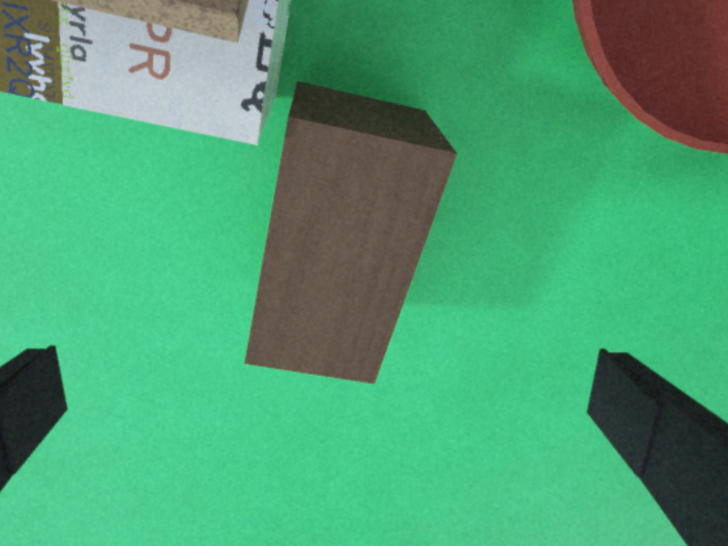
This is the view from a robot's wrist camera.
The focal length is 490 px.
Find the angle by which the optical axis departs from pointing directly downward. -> 32 deg
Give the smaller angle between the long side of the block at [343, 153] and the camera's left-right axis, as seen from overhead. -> 76 deg
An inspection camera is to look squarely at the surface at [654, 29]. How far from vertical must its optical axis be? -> 29 deg
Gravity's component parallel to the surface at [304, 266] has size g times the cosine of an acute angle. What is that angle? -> 90 deg
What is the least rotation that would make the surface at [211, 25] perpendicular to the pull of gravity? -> 40 deg
